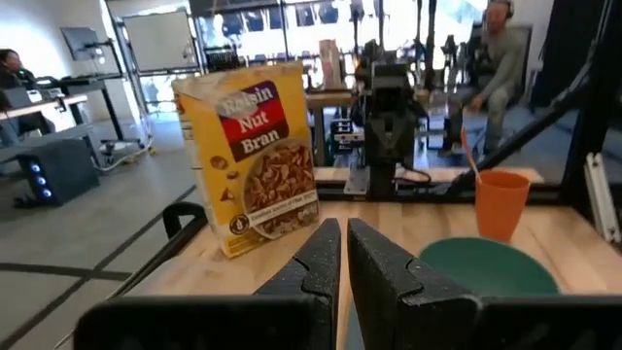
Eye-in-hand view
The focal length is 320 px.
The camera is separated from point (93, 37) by 354.7 centimeters.
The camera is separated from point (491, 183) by 54.1 centimeters.
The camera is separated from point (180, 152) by 390.6 centimeters.
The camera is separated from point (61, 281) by 174.7 centimeters.
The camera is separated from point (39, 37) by 345.5 centimeters.
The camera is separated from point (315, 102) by 193.0 centimeters.
